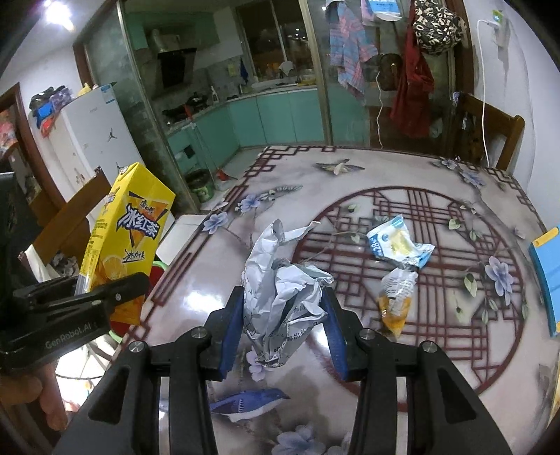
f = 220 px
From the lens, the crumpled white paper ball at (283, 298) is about 11.2 cm away.
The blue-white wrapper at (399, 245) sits 29.3 cm from the camera.
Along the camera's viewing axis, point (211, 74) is 247.1 cm out.
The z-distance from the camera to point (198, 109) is 214.4 cm.
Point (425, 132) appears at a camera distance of 79.1 cm.
